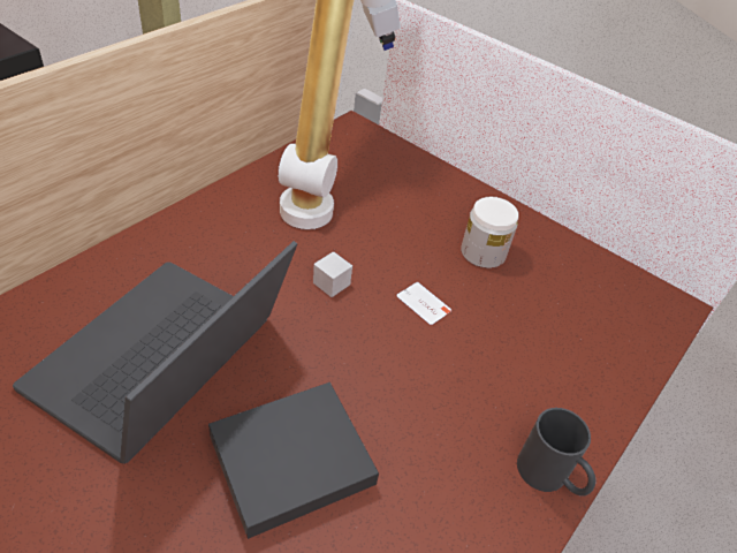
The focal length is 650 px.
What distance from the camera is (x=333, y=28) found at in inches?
41.89

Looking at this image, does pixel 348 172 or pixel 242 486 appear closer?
pixel 242 486

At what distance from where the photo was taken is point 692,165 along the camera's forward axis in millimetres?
1255

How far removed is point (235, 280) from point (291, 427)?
0.336 metres

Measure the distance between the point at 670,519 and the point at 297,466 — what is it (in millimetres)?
1400

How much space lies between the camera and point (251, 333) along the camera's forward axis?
104.3cm

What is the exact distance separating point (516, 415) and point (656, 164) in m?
0.636

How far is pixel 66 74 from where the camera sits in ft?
3.435

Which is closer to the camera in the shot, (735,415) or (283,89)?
(283,89)

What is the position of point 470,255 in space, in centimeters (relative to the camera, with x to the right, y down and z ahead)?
(19.2, -4.0, 122.0)

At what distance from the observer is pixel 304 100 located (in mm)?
1135

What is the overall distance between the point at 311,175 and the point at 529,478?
0.630 meters

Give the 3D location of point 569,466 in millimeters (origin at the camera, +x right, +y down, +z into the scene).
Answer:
(269, 253, 866)

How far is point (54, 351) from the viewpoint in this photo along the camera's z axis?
982 millimetres

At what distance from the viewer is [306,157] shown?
117.3 cm

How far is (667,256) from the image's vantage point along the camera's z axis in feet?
4.550

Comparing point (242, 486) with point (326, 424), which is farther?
point (326, 424)
